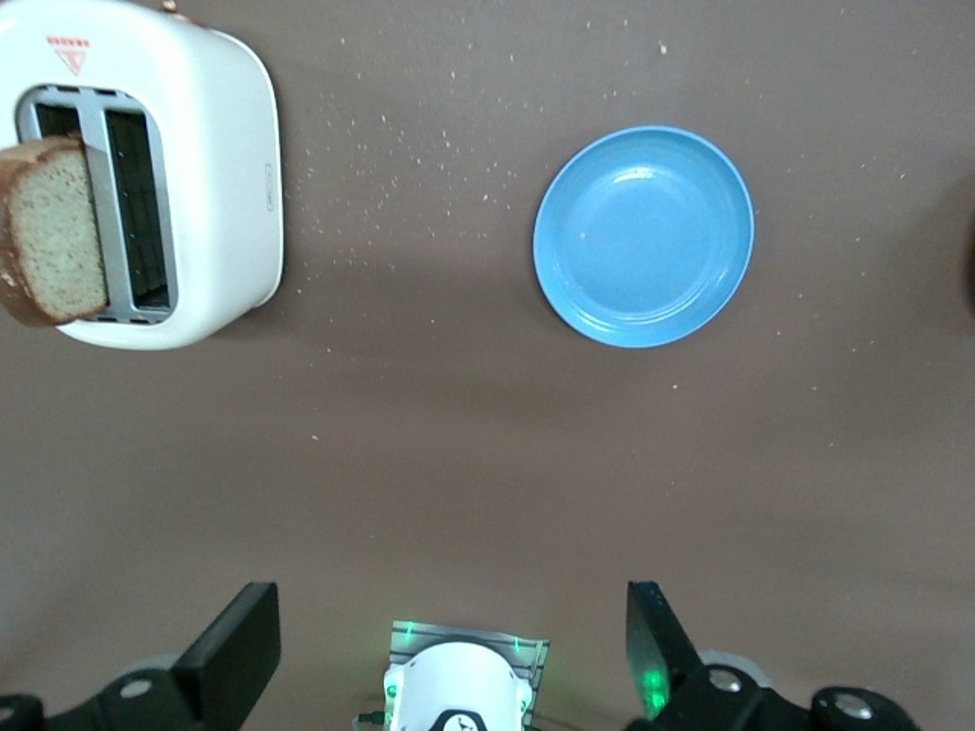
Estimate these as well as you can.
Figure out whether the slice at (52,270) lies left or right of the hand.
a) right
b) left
b
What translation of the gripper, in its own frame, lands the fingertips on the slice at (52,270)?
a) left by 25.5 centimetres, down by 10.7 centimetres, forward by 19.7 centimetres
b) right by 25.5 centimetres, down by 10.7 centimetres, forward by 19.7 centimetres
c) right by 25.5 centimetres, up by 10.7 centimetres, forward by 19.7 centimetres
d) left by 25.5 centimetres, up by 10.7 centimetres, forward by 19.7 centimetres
d
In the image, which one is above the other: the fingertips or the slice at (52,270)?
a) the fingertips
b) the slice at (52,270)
b
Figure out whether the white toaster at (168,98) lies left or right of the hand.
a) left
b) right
a
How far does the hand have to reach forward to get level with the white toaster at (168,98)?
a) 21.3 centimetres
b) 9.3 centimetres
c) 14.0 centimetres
a
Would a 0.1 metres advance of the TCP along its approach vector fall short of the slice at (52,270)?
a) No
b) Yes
b
